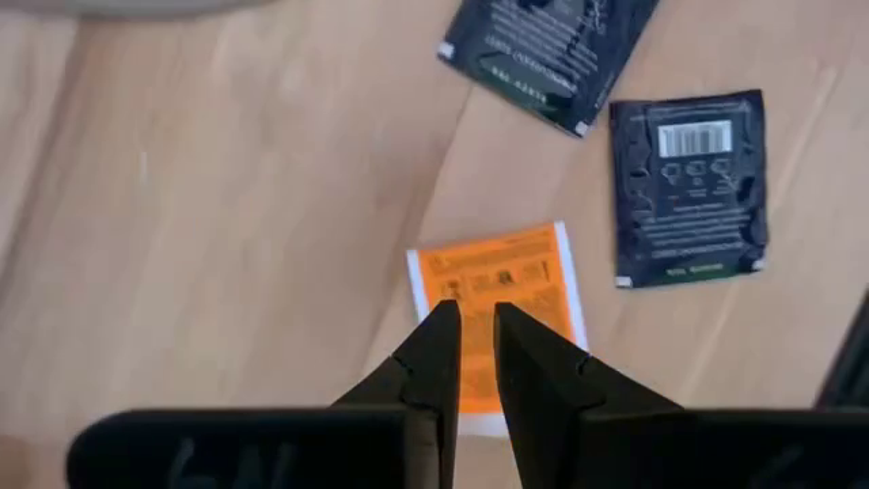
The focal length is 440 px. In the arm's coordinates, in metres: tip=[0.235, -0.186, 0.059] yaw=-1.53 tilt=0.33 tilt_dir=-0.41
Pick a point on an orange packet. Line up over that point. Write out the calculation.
Orange packet: at (513, 266)
Going straight down, the gripper lands at: (441, 289)
Offset right in the picture ≈ 0.029 m
Offset up in the picture ≈ 0.008 m
Picture right, in the arm's axes = (cos(yaw), sin(yaw)) = (cos(-1.53), sin(-1.53)) = (0.041, -0.999)
Picture up, in the arm's axes = (-sin(yaw), cos(yaw)) = (0.999, 0.041)
Move = offset right × picture right + offset up × picture up = 0.029 × (0.041, -0.999) + 0.008 × (0.999, 0.041) = (0.009, -0.029) m
New position = tip + move = (0.235, -0.186) + (0.009, -0.029) = (0.244, -0.215) m
Distance to move = √(0.009² + (-0.029)²) = 0.030 m
Lined up to begin with (within 0.02 m)? 0.030 ≥ 0.02, so no
